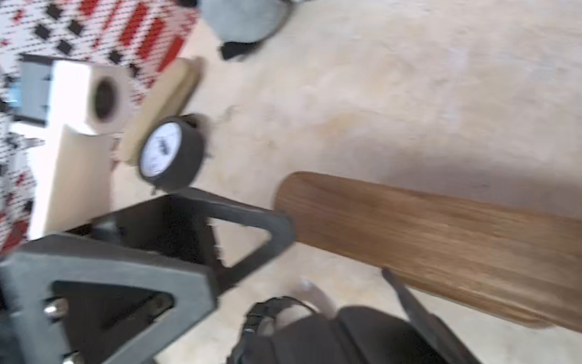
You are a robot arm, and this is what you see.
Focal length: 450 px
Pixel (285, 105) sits 51cm from the camera.
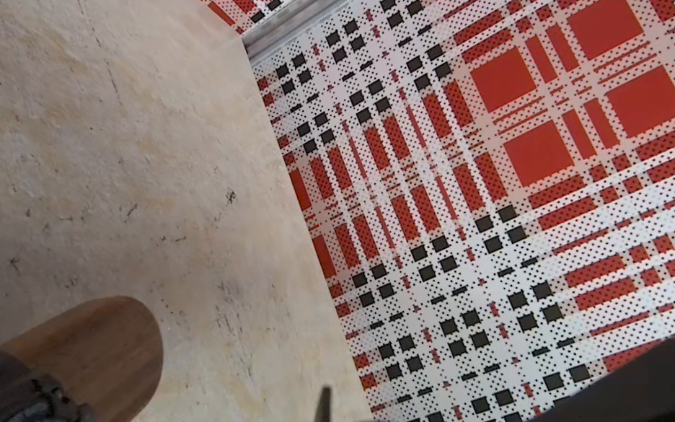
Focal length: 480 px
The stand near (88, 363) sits 18cm from the camera.
